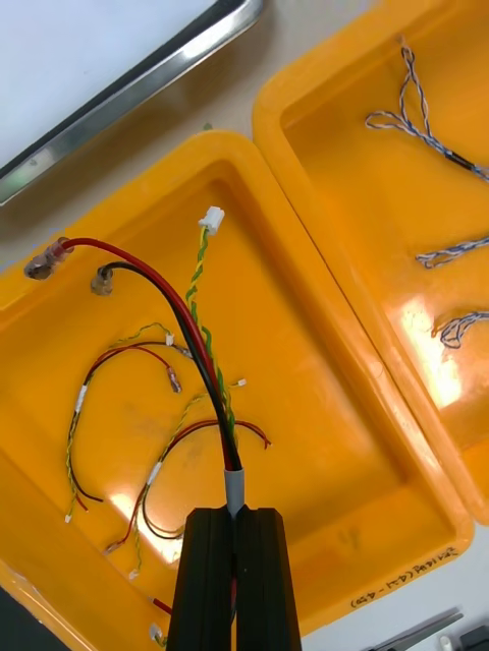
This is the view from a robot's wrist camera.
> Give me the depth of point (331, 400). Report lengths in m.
0.326 meters
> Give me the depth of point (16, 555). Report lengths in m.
0.286 meters
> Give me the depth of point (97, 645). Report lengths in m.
0.305 meters
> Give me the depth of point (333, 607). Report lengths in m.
0.303 meters
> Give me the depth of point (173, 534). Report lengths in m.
0.355 meters
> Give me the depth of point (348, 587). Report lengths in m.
0.307 meters
